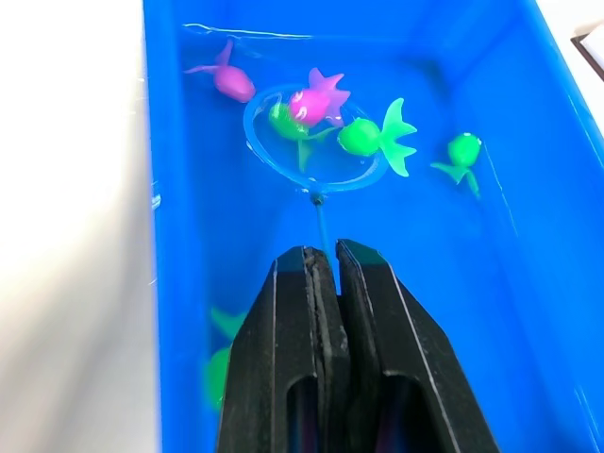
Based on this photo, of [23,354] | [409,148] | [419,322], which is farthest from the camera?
[409,148]

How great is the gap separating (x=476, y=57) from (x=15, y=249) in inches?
10.32

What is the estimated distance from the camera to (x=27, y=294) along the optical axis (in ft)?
0.486

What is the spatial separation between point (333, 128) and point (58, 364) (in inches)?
6.36

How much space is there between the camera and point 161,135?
13.0 cm

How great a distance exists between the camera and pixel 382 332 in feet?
0.201

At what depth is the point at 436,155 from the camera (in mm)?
223

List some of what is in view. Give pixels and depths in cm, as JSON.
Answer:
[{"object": "green fish", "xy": [367, 135], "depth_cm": 18.6}, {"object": "pink fish", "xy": [317, 102], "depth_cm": 18.5}]

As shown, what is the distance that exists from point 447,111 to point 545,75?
0.192 feet

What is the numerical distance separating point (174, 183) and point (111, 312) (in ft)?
0.225

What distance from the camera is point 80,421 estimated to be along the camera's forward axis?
5.30 inches

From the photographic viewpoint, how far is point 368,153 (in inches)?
7.50

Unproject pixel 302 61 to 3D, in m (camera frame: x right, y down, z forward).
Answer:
(0.000, -0.094, 0.213)

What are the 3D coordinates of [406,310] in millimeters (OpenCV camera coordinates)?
(19, 15, 66)

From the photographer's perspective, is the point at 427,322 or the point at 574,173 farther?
the point at 574,173

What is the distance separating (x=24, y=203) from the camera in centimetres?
16.1

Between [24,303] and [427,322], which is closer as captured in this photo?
[427,322]

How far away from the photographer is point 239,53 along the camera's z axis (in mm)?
203
